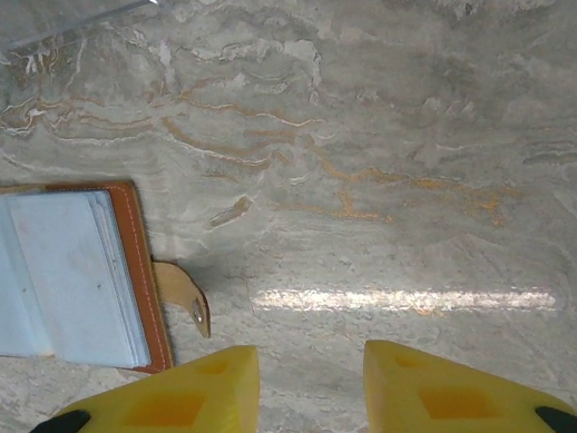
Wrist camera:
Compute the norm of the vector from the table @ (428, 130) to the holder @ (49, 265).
Just about 0.198 m.
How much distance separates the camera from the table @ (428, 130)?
Approximately 0.147 m.
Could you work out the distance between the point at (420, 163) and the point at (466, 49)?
Around 0.040 m, point to point.
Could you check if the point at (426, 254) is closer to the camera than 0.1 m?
Nope
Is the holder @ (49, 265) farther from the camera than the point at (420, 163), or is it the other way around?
The holder @ (49, 265), I'd say.
